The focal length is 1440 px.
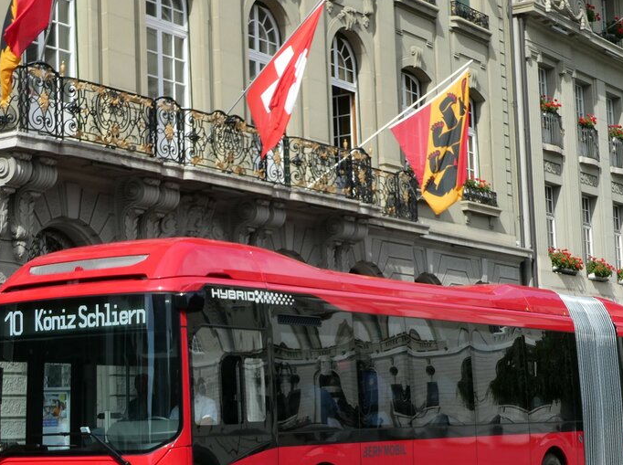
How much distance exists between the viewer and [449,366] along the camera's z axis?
17.4 metres

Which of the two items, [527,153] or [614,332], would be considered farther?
[527,153]

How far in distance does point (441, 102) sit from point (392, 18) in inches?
131

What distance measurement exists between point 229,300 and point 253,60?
40.0ft

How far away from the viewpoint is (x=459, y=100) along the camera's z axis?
26.8 m

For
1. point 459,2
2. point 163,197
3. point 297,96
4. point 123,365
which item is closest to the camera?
point 123,365

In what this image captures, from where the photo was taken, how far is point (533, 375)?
19.5m

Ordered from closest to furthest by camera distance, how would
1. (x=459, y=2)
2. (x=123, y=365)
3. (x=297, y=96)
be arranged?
(x=123, y=365), (x=297, y=96), (x=459, y=2)

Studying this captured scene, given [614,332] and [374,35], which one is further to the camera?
[374,35]

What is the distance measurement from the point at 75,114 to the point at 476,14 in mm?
14927

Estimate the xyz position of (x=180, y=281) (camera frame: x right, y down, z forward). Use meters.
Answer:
(-1.17, 0.44, 12.96)

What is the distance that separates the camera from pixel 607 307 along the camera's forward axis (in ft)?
73.1

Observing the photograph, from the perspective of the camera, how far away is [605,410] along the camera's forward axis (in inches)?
839

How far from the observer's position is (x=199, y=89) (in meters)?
23.5

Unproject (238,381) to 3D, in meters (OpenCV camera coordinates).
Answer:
(-0.68, 1.39, 13.51)

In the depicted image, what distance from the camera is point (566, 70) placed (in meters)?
36.4

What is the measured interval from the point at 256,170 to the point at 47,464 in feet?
34.8

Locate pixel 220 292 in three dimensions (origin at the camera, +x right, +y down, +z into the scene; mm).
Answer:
(-846, 561, 13450)

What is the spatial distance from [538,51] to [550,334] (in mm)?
15882

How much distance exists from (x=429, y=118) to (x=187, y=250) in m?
13.5

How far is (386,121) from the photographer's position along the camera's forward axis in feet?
93.3

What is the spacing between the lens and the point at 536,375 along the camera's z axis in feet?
64.3

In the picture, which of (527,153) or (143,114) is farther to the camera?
(527,153)
